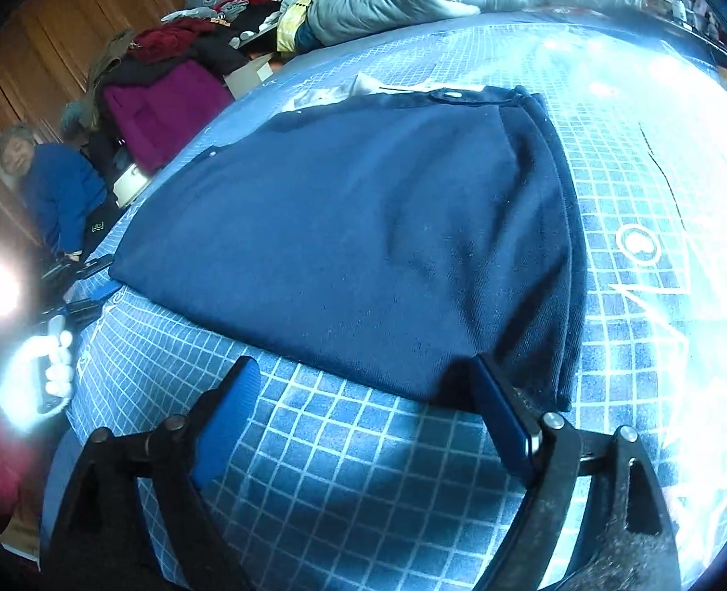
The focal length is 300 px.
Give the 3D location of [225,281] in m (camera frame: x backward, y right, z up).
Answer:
(-0.178, -0.089, 0.008)

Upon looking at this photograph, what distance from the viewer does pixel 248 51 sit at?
960 millimetres

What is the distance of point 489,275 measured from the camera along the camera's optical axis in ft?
0.392

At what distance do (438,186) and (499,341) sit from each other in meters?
0.090

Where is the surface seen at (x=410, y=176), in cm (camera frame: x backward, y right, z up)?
(-16.5, 2.8, 7.0)

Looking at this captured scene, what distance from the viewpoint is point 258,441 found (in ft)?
0.404

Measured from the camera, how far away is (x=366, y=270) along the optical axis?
0.144m

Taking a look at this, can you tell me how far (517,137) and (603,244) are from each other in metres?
0.088

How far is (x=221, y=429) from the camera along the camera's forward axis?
72mm

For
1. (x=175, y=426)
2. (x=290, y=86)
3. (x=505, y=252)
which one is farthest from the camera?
(x=290, y=86)

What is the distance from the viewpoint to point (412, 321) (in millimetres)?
125

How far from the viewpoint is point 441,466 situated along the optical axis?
96 mm

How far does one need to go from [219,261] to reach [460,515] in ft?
0.659

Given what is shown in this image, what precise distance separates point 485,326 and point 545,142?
0.416 feet

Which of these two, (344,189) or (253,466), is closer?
(253,466)

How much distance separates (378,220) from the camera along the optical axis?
15.7 cm

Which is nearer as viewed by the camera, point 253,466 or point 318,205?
point 253,466

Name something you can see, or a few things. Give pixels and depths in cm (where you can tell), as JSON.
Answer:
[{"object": "dark navy garment", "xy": [366, 230], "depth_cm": 15.7}, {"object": "blue grid-patterned bed sheet", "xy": [346, 484], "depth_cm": 10.2}, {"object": "white cloth", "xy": [360, 88], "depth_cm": 30.1}, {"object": "metal snap", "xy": [450, 94], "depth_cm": 21.1}, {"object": "grey quilt", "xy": [414, 3]}]
